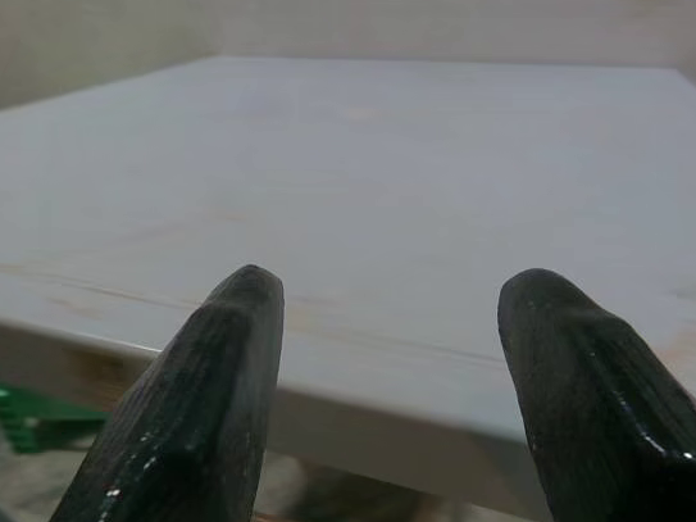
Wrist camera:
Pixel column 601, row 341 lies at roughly 7 cm from the camera.
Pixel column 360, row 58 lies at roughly 91 cm from the camera.
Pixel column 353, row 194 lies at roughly 35 cm from the camera.
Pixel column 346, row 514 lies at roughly 94 cm from the camera.
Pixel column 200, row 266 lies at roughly 27 cm from the camera.
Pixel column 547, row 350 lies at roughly 8 cm from the camera.
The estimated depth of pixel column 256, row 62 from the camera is 89 cm.
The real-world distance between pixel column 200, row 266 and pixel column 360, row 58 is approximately 74 cm.
